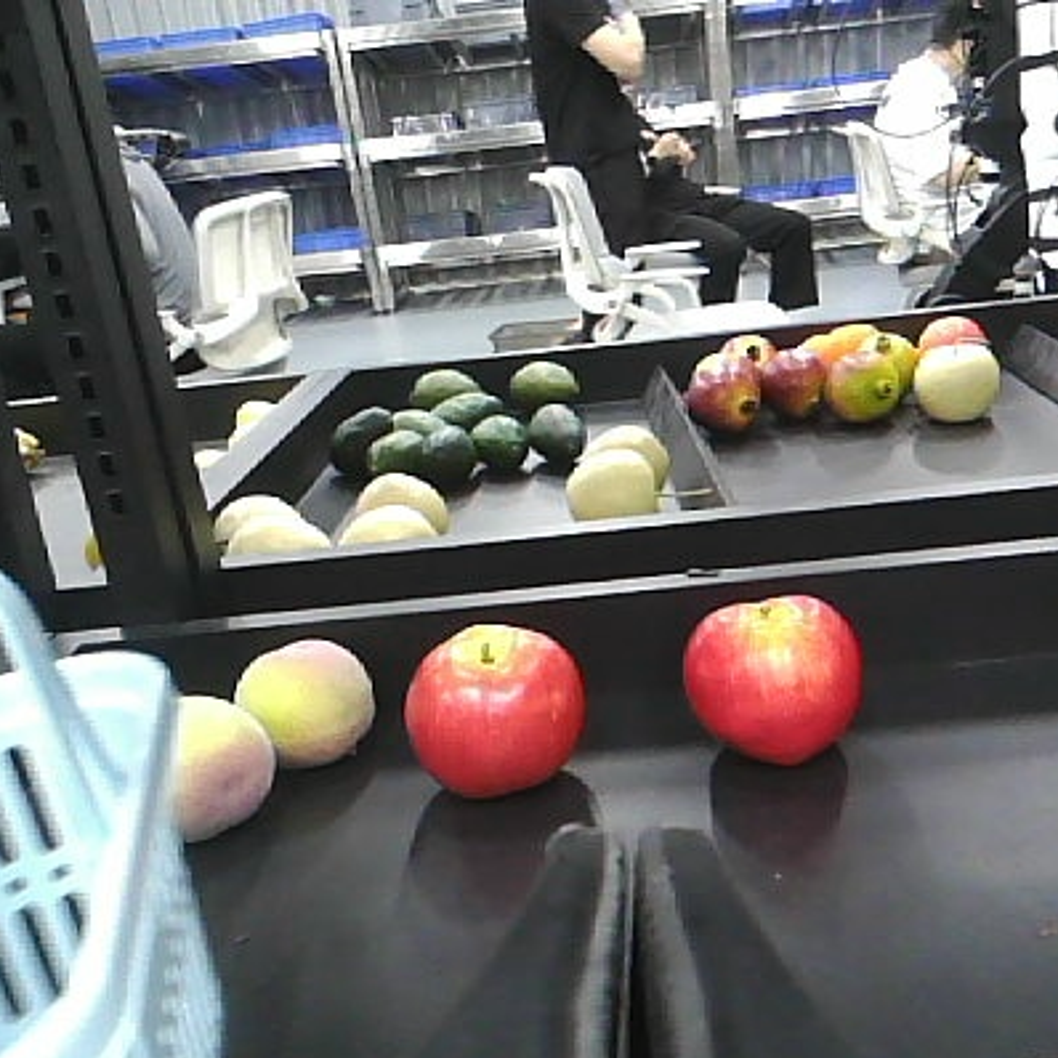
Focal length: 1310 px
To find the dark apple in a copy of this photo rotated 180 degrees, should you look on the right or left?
left
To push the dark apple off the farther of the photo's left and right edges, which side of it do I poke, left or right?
right
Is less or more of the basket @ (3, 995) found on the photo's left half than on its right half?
more
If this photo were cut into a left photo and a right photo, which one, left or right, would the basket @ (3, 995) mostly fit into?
left
